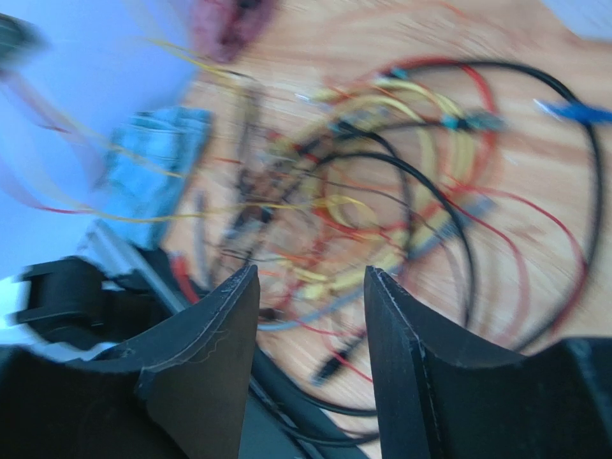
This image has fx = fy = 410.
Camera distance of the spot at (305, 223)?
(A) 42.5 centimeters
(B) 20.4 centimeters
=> (A) 42.5 centimeters
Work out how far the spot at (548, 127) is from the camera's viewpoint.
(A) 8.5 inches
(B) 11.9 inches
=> (B) 11.9 inches
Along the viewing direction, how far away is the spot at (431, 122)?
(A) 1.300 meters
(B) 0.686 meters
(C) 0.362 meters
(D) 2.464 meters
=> (C) 0.362 meters
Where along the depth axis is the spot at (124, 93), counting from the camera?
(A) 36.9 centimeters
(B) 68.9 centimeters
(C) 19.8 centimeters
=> (B) 68.9 centimeters
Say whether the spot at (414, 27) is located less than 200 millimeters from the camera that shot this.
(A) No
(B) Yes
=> (A) No
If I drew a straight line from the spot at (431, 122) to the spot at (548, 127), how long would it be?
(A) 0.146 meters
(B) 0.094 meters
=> (B) 0.094 meters
